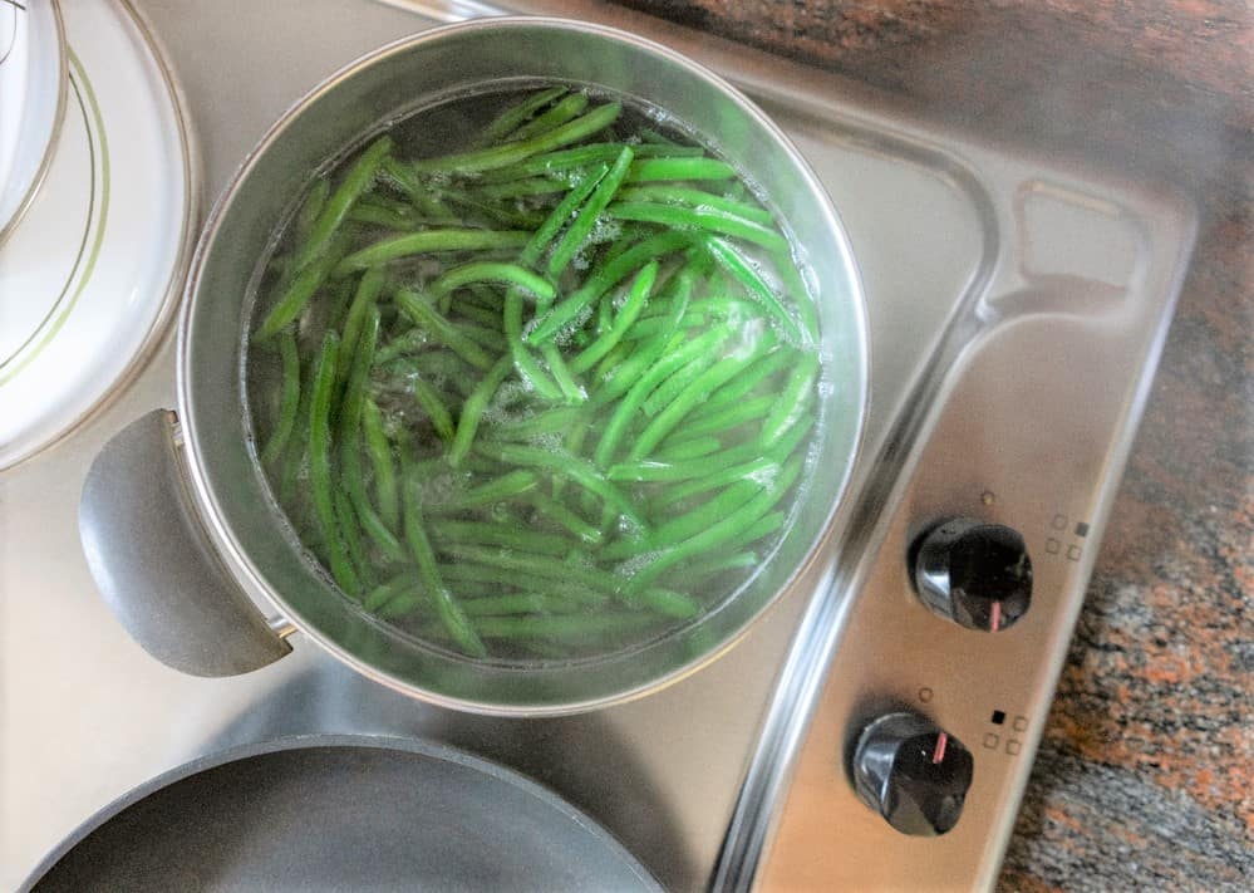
From this vantage point, how far off is the pot rim seen at x=236, y=544 in cm? No need to be exact. Don't use digits.
Forty-two centimetres.
Is the stainless steel pot seen at x=206, y=465's width bigger than 40 centimetres?
No.
How far does the pile of green beans seen at x=534, y=377 lie from the point of view of this shot in cm? No need to be exact. Don't use digits.
Forty-six centimetres.
